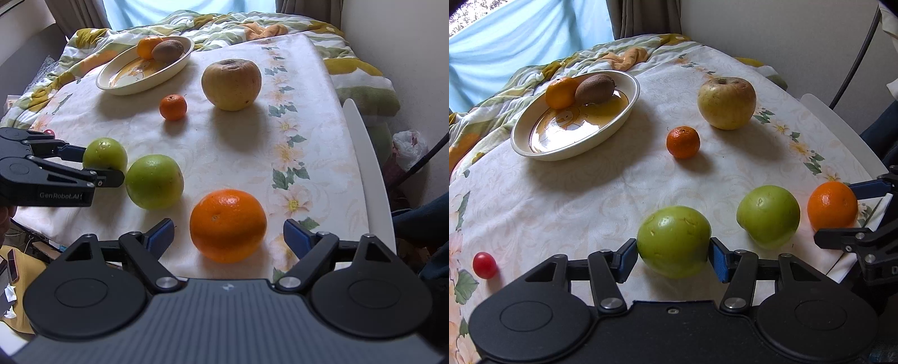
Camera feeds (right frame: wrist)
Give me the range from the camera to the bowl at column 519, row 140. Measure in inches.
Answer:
8.7 in
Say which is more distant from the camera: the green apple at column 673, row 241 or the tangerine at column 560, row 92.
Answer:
The tangerine
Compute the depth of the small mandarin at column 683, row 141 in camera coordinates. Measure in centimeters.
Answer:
20.2 cm
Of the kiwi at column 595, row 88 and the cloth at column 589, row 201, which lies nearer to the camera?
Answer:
The cloth
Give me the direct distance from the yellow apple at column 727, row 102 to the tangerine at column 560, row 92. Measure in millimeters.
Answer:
234 mm
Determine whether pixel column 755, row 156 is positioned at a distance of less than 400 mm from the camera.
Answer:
Yes
